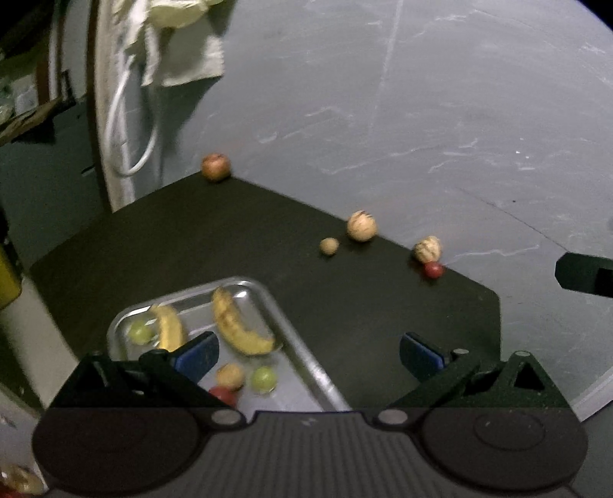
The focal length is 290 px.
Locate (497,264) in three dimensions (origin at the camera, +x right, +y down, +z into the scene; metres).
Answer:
(0.337, -0.005, 0.436)

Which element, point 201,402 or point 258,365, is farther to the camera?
point 258,365

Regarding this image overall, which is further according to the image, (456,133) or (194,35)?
(194,35)

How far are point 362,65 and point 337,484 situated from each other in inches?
19.39

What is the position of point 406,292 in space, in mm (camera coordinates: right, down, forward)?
(145, 39, 417)

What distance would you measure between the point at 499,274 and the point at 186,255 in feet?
1.764

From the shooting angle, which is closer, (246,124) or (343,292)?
(343,292)

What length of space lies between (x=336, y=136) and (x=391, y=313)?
31.0 centimetres

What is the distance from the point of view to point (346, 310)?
37.2cm

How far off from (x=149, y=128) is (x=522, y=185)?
88.2 cm

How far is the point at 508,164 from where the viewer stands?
0.342m

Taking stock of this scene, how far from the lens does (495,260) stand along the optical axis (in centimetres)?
43.4

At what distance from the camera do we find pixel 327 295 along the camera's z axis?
38.8 cm

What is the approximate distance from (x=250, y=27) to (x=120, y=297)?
52.3 centimetres

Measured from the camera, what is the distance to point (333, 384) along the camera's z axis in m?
0.290

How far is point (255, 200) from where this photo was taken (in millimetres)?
543

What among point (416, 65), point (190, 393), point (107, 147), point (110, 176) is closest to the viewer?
point (190, 393)

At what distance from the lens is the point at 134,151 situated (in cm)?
64.9

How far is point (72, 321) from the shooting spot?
0.269 meters

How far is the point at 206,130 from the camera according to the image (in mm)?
580

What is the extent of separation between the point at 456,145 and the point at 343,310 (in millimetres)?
307

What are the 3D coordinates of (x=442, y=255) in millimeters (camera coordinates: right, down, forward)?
(241, -21, 485)

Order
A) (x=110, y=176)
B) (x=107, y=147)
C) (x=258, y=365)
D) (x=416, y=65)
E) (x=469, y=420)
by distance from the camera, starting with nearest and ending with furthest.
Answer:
(x=469, y=420) < (x=258, y=365) < (x=416, y=65) < (x=107, y=147) < (x=110, y=176)
